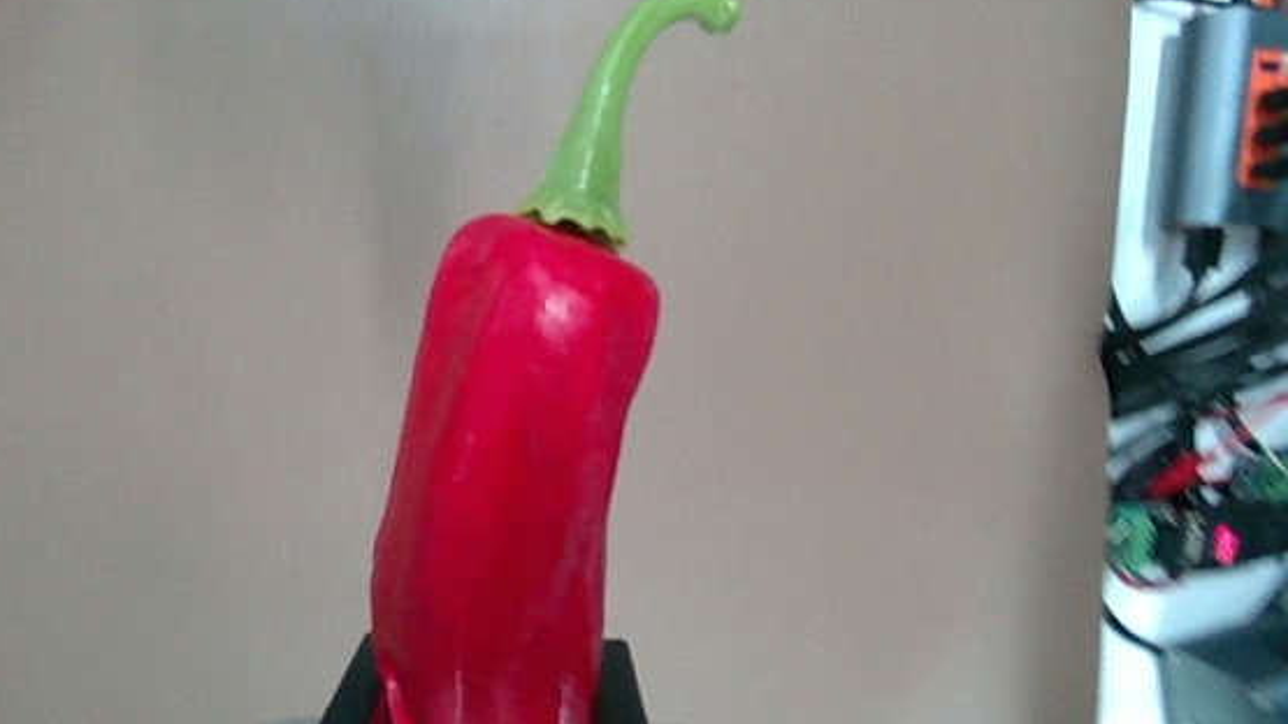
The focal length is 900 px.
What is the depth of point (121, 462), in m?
0.35
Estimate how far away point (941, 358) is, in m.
0.40
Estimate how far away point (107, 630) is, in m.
0.36
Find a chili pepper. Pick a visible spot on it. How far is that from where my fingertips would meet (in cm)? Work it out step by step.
Where the fingertips would meet: at (496, 723), depth: about 16.4 cm
Chili pepper: at (537, 328), depth: about 11.0 cm
Ahead = object depth - fingertip depth = 11.0 - 16.4 = -5.4 cm
Right of the fingertips: about 0.8 cm
Down from the fingertips: about -6.9 cm
Straight-line distance = sqrt(ahead^2 + right^2 + down^2) = sqrt((-5.4)^2 + 0.8^2 + (-6.9)^2) = 8.8 cm
